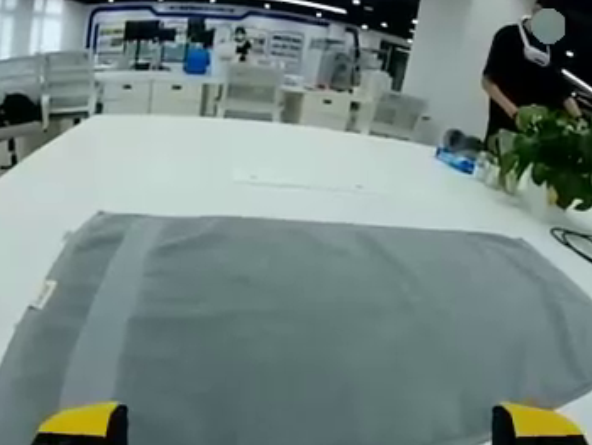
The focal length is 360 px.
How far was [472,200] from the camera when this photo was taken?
0.761 m

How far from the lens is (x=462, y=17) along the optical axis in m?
2.874

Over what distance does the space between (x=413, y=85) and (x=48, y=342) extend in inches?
160.54

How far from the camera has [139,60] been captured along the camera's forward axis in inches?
202.54

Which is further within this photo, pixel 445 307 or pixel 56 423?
pixel 445 307

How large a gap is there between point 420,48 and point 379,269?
3975 millimetres

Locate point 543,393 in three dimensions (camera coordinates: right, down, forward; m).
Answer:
(0.227, 0.156, 0.244)

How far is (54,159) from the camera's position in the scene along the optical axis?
586 millimetres

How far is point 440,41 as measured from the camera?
126.70 inches

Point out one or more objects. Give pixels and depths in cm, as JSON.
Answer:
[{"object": "white table", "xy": [203, 164], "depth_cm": 65.3}, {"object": "grey rectangular terry towel", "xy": [301, 344], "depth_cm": 27.9}]

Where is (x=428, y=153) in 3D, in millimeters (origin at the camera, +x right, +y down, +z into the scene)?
(468, -253, 1201)

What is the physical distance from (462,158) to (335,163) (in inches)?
19.27

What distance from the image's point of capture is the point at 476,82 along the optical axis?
2.773 m

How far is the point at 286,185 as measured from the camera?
0.620 metres

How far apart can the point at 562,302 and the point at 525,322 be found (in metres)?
0.126

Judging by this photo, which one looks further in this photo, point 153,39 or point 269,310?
point 153,39

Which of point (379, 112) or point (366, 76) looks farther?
point (366, 76)

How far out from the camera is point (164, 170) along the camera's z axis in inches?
23.64
